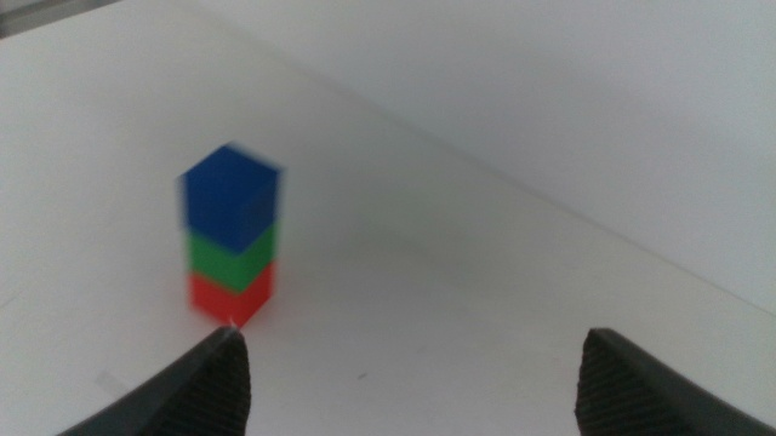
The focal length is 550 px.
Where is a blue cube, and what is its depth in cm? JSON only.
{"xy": [230, 182], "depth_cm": 37.8}
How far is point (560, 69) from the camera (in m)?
0.587
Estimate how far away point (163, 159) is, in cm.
58.2
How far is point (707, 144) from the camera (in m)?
0.555
